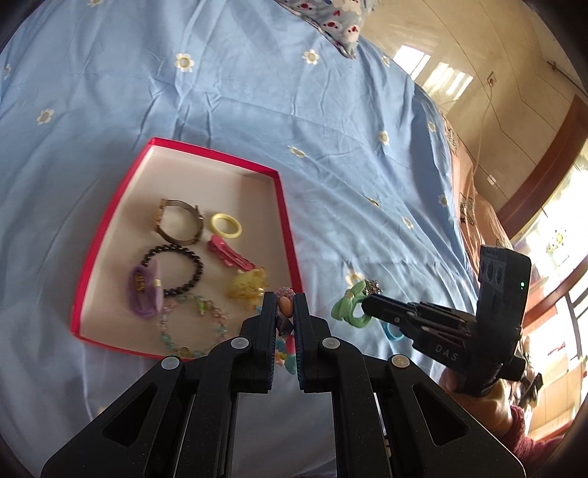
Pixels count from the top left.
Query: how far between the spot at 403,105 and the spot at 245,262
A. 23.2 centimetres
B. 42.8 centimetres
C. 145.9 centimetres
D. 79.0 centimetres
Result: D.
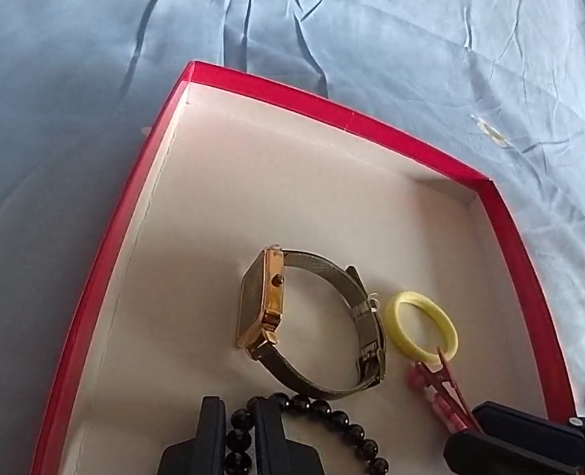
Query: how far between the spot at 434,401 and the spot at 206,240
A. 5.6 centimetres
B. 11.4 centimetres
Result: B.
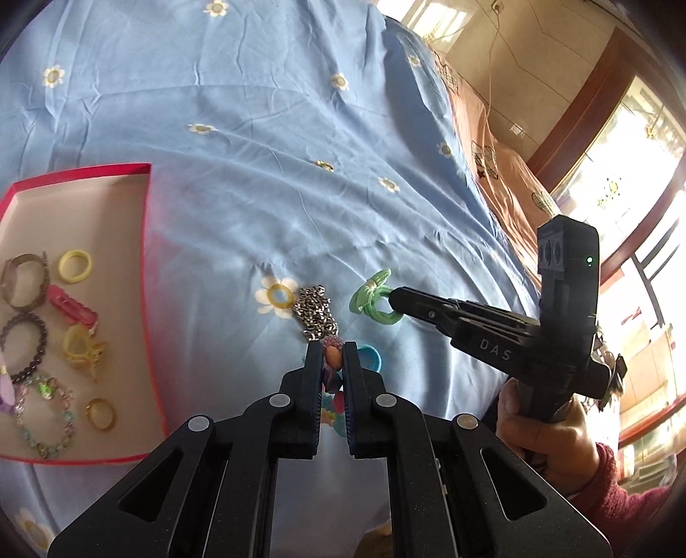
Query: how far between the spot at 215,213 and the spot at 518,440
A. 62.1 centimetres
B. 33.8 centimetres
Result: B.
